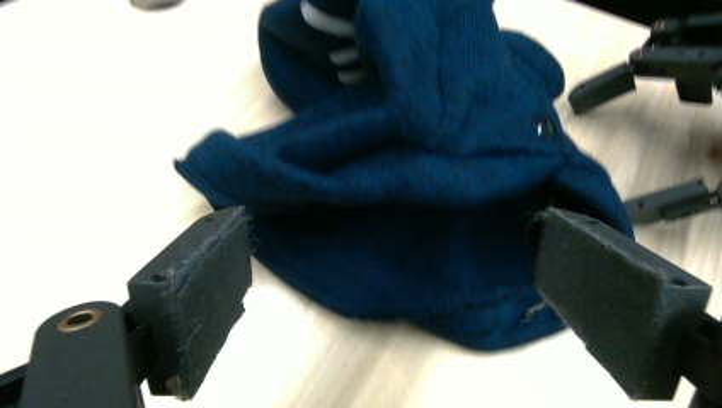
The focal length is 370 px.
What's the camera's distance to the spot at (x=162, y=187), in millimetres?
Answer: The depth is 219mm.
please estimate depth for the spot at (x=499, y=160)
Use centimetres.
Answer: It's roughly 14.8cm from the lens.
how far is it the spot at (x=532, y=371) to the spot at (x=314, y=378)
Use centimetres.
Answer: The distance is about 10.4cm.
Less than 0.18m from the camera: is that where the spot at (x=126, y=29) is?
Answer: no
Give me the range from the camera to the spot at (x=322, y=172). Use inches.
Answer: The camera is 6.3in from the spot at (x=322, y=172).
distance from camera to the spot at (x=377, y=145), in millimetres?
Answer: Depth: 152mm.
